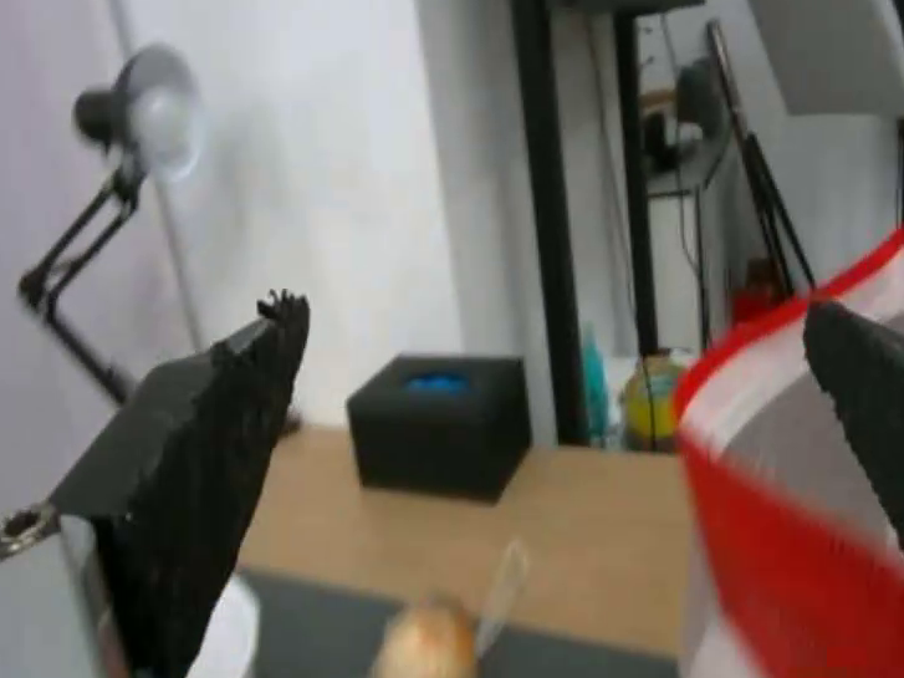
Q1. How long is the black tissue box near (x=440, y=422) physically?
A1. 22.8 centimetres

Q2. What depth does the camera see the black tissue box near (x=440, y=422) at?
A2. 70.0 centimetres

